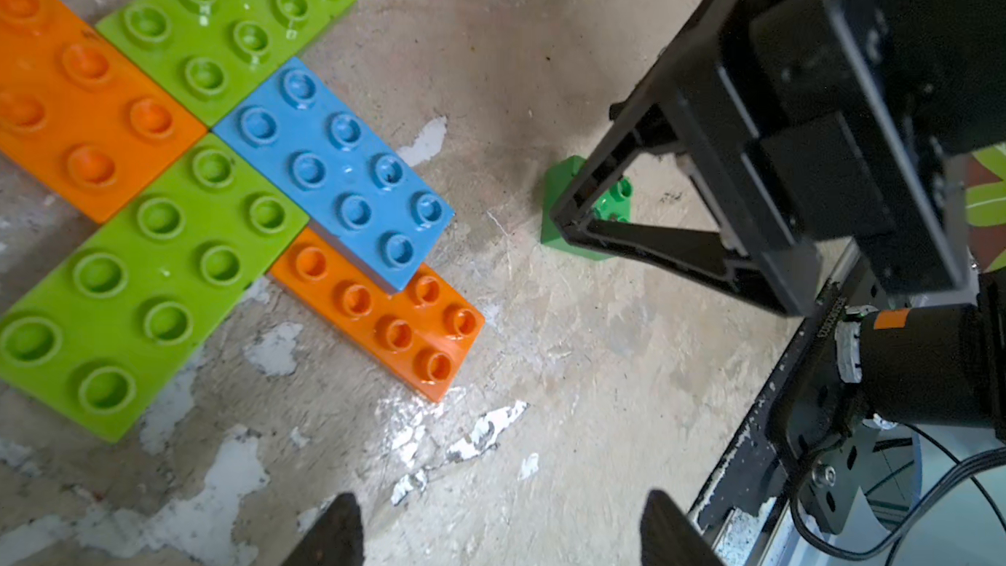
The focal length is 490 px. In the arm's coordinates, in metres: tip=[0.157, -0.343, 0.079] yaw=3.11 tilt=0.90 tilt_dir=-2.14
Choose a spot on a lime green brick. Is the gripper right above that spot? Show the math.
Lime green brick: pixel (108, 328)
Where the gripper would land: (383, 472)
Error right in the picture ≈ -0.071 m
Error up in the picture ≈ 0.036 m
Picture right, in the arm's axes = (cos(yaw), sin(yaw)) = (cos(3.11), sin(3.11)) = (-1.000, 0.032)
Picture up, in the arm's axes = (-sin(yaw), cos(yaw)) = (-0.032, -1.000)
Move = error right × picture right + error up × picture up = -0.071 × (-1.000, 0.032) + 0.036 × (-0.032, -1.000) = (0.070, -0.038) m
Target = tip + move = (0.157, -0.343) + (0.070, -0.038) = (0.227, -0.381) m
Length of the move = √(0.070² + (-0.038)²) = 0.080 m
Lined up (within 0.02 m)? 0.080 ≥ 0.02, so no
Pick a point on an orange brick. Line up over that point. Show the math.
Orange brick: pixel (20, 60)
Where the gripper would land: (383, 472)
Error right in the picture ≈ -0.096 m
Error up in the picture ≈ 0.089 m
Picture right, in the arm's axes = (cos(yaw), sin(yaw)) = (cos(3.11), sin(3.11)) = (-1.000, 0.032)
Picture up, in the arm's axes = (-sin(yaw), cos(yaw)) = (-0.032, -1.000)
Move = error right × picture right + error up × picture up = -0.096 × (-1.000, 0.032) + 0.089 × (-0.032, -1.000) = (0.093, -0.092) m
Target = tip + move = (0.157, -0.343) + (0.093, -0.092) = (0.250, -0.435) m
Length of the move = √(0.093² + (-0.092)²) = 0.131 m
Lined up already (within 0.02 m)? 0.131 ≥ 0.02, so no
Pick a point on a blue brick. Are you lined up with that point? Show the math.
Blue brick: pixel (292, 130)
Where the gripper would land: (383, 472)
Error right in the picture ≈ -0.040 m
Error up in the picture ≈ 0.089 m
Picture right, in the arm's axes = (cos(yaw), sin(yaw)) = (cos(3.11), sin(3.11)) = (-1.000, 0.032)
Picture up, in the arm's axes = (-sin(yaw), cos(yaw)) = (-0.032, -1.000)
Move = error right × picture right + error up × picture up = -0.040 × (-1.000, 0.032) + 0.089 × (-0.032, -1.000) = (0.037, -0.090) m
Target = tip + move = (0.157, -0.343) + (0.037, -0.090) = (0.194, -0.433) m
Length of the move = √(0.037² + (-0.090)²) = 0.097 m
Lined up (within 0.02 m)? 0.097 ≥ 0.02, so no
